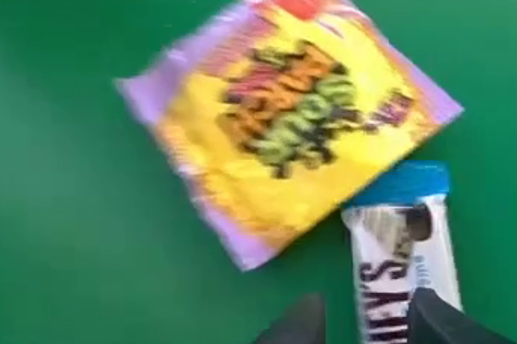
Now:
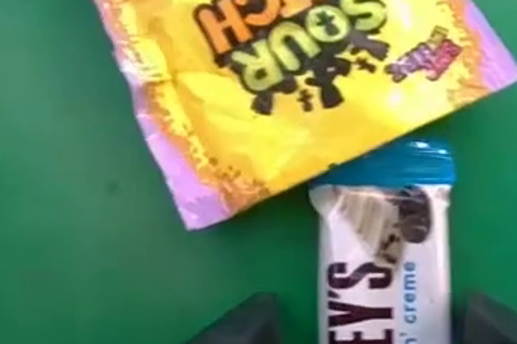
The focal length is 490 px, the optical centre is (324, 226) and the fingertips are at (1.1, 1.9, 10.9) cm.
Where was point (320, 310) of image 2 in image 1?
[356, 301]
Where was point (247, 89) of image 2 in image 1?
[267, 164]
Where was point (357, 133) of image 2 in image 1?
[352, 177]
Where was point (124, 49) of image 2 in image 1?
[175, 156]
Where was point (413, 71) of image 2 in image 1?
[381, 124]
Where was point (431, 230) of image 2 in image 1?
[433, 229]
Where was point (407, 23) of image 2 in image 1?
[371, 91]
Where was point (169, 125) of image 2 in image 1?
[216, 201]
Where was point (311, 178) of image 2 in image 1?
[328, 214]
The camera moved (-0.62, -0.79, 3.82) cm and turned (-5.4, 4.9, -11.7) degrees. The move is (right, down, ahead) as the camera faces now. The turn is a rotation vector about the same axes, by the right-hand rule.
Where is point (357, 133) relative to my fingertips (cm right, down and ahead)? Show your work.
Match in image 1: (352, 177)
Lens distortion: small
With the camera's turn undone = (352, 177) rotated by (5.4, -4.9, 11.7) degrees = (325, 133)
Parallax in x = 325 - 357 = -32 px
Pixels from centre = 325 - 324 = 1 px
Depth = (focal length × move right - pixels from centre × move ahead) / parallax = (490 × (-0.62) - 1 × 3.82) / (-32) = (-303.8 - 3.82) / (-32) = -307.62 / (-32) = 9.6 cm
Right of the camera = (x - centre x) × depth / focal length = (357 - 324) × 9.6 / 490 = 0.6 cm
Down from the camera = (y - centre y) × depth / focal length = (133 - 226) × 9.6 / 490 = -1.8 cm
Offset = (right, down, depth) - fingertips = (0.6, -1.8, 9.6) - (1.1, 1.9, 10.9) = (-0.5, -3.7, -1.3) cm
Between the fingers? no
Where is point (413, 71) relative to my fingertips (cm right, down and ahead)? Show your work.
Match in image 1: (381, 124)
Lens distortion: small
With the camera's turn undone = (381, 124) rotated by (5.4, -4.9, 11.7) degrees = (364, 86)
Parallax in x = 364 - 413 = -49 px
Pixels from centre = 364 - 324 = 40 px
Depth = (focal length × move right - pixels from centre × move ahead) / parallax = (490 × (-0.62) - 40 × 3.82) / (-49) = (-303.8 - 152.8) / (-49) = -456.6 / (-49) = 9.3 cm
Right of the camera = (x - centre x) × depth / focal length = (413 - 324) × 9.3 / 490 = 1.7 cm
Down from the camera = (y - centre y) × depth / focal length = (71 - 226) × 9.3 / 490 = -2.9 cm
Offset = (right, down, depth) - fingertips = (1.7, -2.9, 9.3) - (1.1, 1.9, 10.9) = (0.6, -4.8, -1.6) cm
Between the fingers? no
